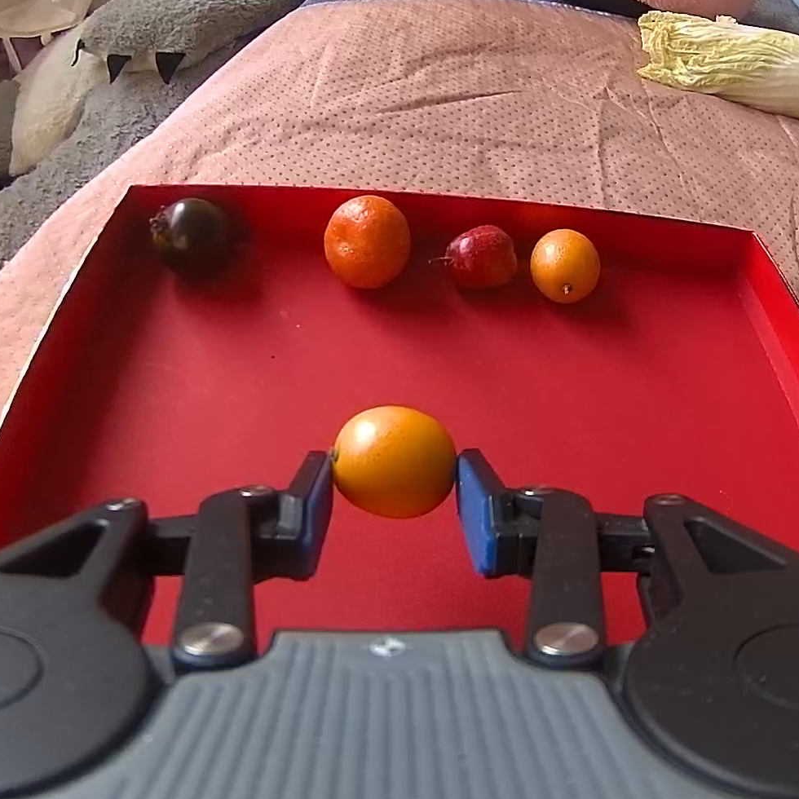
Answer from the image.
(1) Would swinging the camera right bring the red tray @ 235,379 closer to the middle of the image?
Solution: No
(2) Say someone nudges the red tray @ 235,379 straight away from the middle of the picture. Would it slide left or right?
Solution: Left
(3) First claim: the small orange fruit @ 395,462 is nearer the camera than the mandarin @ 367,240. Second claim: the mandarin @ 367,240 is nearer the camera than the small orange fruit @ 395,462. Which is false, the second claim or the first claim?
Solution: The second claim
